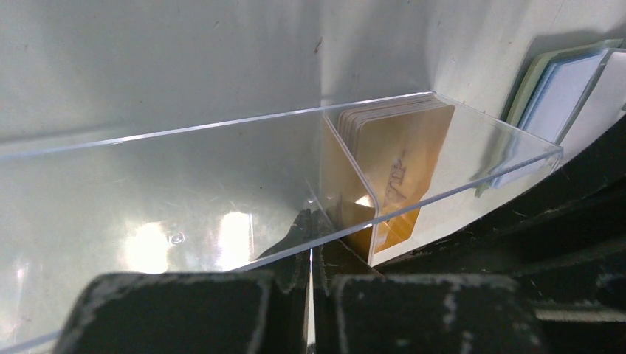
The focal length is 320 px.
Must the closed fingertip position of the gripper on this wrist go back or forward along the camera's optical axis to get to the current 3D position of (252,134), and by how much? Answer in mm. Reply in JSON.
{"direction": "back", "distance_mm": 31}

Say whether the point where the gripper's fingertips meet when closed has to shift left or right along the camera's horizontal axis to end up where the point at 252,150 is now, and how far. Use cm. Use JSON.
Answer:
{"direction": "left", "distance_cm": 2.2}

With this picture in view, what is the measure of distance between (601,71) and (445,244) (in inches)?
7.99

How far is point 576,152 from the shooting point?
277mm

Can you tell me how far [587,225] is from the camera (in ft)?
0.31

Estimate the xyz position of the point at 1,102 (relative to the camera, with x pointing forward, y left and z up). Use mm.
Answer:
(78, 78, 18)

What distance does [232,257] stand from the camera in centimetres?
14.8

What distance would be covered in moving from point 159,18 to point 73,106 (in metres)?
0.03

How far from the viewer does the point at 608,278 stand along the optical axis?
0.259ft

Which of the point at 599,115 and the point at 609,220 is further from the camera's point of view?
the point at 599,115

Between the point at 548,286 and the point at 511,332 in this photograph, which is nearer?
the point at 511,332

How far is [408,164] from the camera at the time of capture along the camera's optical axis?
0.14 m

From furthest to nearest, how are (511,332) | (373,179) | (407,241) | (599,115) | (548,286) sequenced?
(599,115), (407,241), (373,179), (548,286), (511,332)

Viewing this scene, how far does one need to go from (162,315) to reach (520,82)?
0.23 meters

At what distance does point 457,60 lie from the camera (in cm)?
15.2

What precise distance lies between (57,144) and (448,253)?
13.1cm

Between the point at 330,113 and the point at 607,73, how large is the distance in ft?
0.74

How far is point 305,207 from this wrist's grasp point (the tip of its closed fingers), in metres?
0.006

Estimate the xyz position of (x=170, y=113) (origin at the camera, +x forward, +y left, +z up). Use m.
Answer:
(0.100, 0.046, 0.020)

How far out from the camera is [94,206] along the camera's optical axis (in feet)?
0.34

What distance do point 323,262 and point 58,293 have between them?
0.10m

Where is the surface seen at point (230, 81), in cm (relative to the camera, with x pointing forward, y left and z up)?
(10.4, 2.8, 3.1)

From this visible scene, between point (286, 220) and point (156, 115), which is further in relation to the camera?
point (286, 220)

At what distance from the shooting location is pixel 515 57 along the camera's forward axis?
175 mm

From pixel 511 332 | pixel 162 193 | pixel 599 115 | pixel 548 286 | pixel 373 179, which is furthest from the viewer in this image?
pixel 599 115

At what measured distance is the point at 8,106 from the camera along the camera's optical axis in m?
0.08

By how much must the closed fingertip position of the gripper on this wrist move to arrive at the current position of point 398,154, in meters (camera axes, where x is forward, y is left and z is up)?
(-0.011, -0.038, 0.029)
